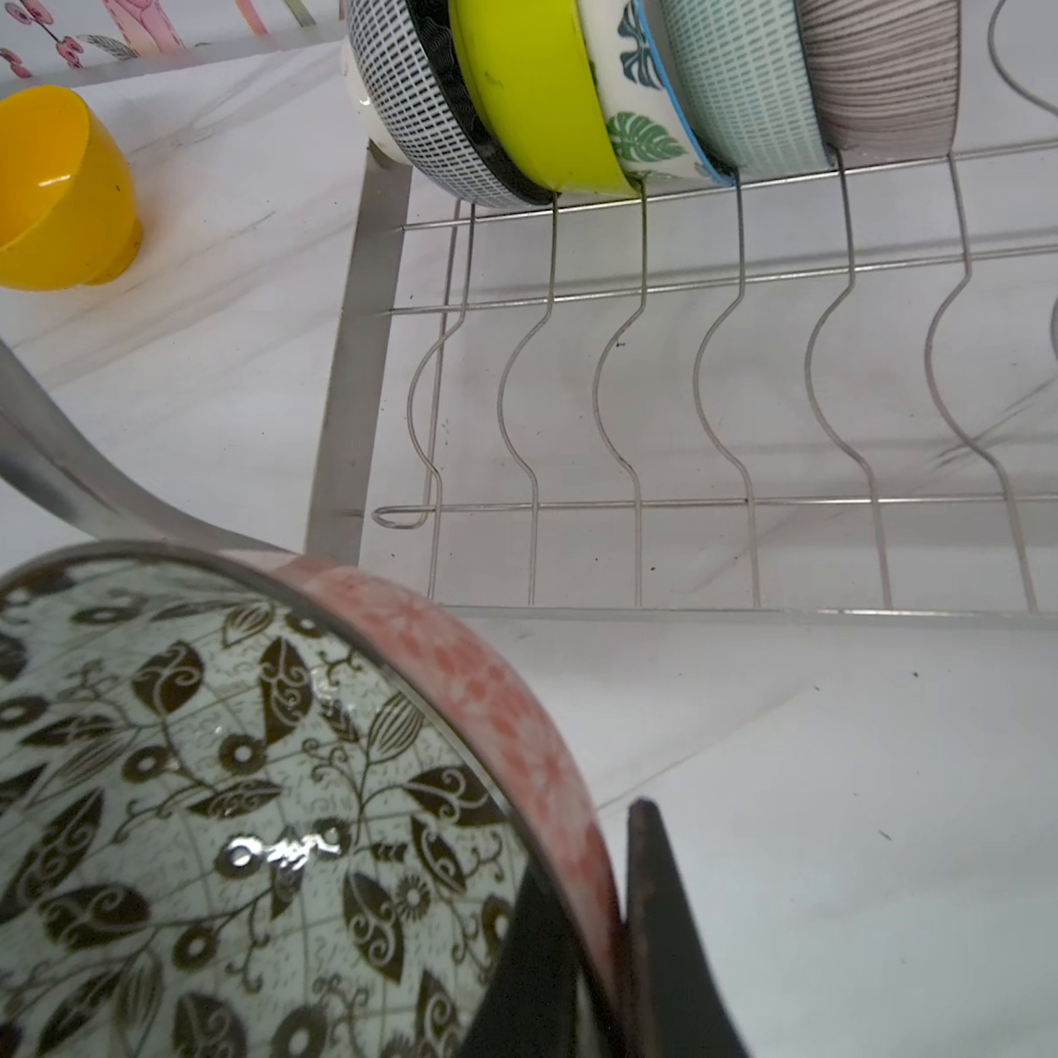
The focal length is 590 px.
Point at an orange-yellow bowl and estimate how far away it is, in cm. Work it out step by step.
Position in the image: (28, 196)
Endpoints: (3, 99), (40, 289)
Size in the image = sqrt((40 - 3)^2 + (289 - 99)^2) = 194 px
Physical size ≈ 10.9 cm
Depth = focal length * physical size / size in the image = 590 * 10.9 / 194 = 33.1 cm
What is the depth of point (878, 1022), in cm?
18.5
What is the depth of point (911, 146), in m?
0.197
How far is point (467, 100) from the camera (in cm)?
20.1
